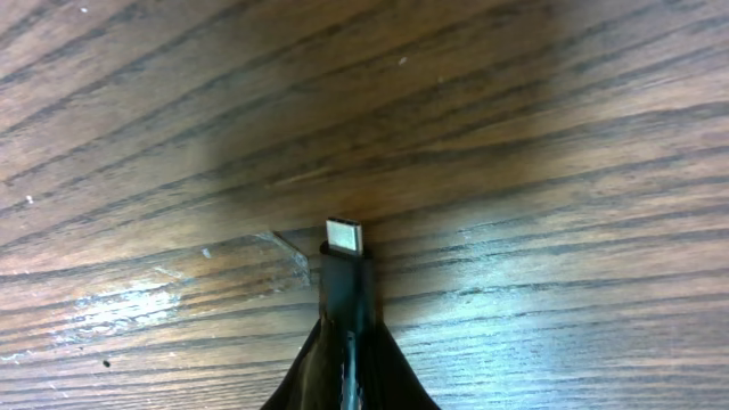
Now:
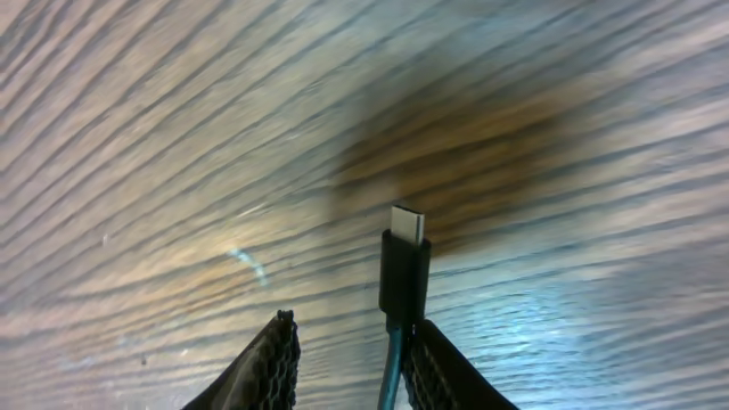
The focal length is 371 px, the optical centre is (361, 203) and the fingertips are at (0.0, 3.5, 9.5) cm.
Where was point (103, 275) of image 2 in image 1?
[30, 252]
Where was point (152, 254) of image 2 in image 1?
[116, 229]
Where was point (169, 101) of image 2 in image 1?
out of view
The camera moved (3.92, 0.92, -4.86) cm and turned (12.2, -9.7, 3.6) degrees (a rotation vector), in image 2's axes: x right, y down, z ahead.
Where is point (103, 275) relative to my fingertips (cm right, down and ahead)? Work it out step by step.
Match in image 1: (30, 252)
Lens distortion: small
Corrected for the turn = (30, 252) rotated by (-12.2, 9.7, -3.6) degrees = (121, 342)
Shift in y = 342 − 275 = 67 px
Pixels from centre = 342 − 203 = 139 px
Depth = (focal length × move down − pixels from centre × move ahead) / shift = (371 × 0.92 − 139 × (-4.86)) / 67 = (341.32 − (-675.54)) / 67 = 1016.86 / 67 = 15.2 cm
Right of the camera = (x − centre x) × depth / focal length = (103 − 361) × 15.2 / 371 = -10.6 cm
Down from the camera = (y − centre y) × depth / focal length = (275 − 203) × 15.2 / 371 = 2.9 cm
From the fingertips = (right, down, depth) − fingertips = (-10.6, 2.9, 15.2) − (0.0, 3.5, 9.5) = (-10.6, -0.6, 5.7) cm
Is that point where the fingertips would close? no
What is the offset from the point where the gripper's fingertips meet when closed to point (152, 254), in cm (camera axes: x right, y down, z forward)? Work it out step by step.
Match in image 1: (116, 229)
Lens distortion: small
Corrected for the turn = (116, 229) rotated by (-12.2, 9.7, -3.6) degrees = (195, 318)
Shift in y = 318 − 254 = 64 px
Pixels from centre = 318 − 203 = 115 px
Depth = (focal length × move down − pixels from centre × move ahead) / shift = (371 × 0.92 − 115 × (-4.86)) / 64 = (341.32 − (-558.9)) / 64 = 900.22 / 64 = 14.1 cm
Right of the camera = (x − centre x) × depth / focal length = (152 − 361) × 14.1 / 371 = -7.9 cm
Down from the camera = (y − centre y) × depth / focal length = (254 − 203) × 14.1 / 371 = 1.9 cm
From the fingertips = (right, down, depth) − fingertips = (-7.9, 1.9, 14.1) − (0.0, 3.5, 9.5) = (-7.9, -1.6, 4.6) cm
Is that point where the fingertips would close? no
